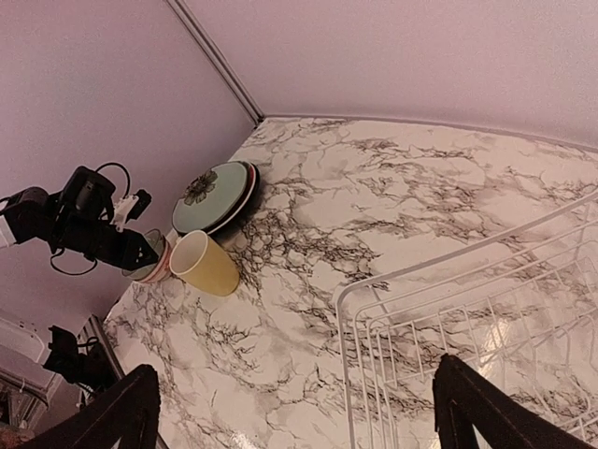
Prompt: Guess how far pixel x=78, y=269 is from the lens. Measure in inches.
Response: The depth is 26.7 inches.

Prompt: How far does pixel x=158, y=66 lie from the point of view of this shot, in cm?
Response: Roughly 69.8 centimetres.

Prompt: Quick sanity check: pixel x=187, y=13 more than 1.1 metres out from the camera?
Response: No

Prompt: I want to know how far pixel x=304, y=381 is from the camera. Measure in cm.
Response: I'd say 37.3 centimetres.

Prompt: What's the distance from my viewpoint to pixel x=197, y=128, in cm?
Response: Looks like 82.1 centimetres.

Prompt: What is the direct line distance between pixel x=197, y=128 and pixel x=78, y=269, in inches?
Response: It's about 19.0 inches.

